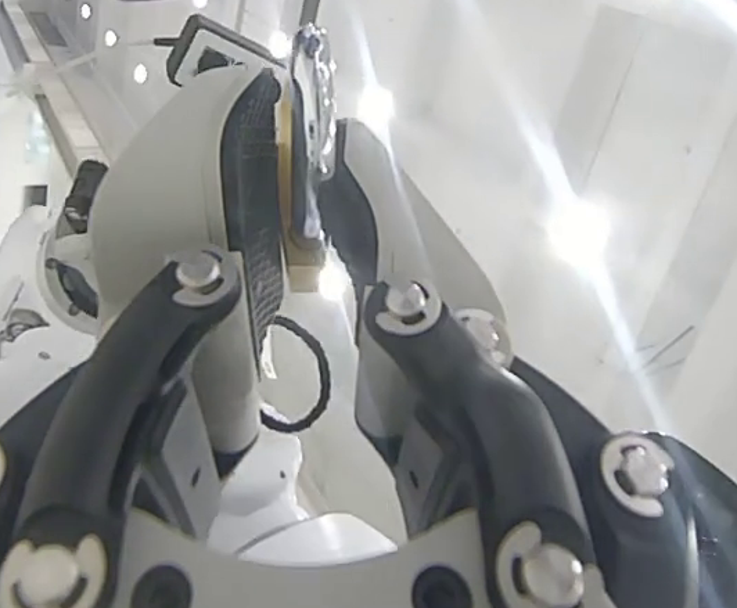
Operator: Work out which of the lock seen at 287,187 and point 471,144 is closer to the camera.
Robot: The lock seen at 287,187.
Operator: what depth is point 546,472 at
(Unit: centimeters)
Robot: About 8.3 cm.
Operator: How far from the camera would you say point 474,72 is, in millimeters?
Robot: About 3959 mm.
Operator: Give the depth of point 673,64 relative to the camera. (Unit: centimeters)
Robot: About 308.9 cm.
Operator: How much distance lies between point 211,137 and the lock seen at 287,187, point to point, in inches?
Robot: About 0.8 in.
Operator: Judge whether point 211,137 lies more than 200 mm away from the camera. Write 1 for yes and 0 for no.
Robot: 0
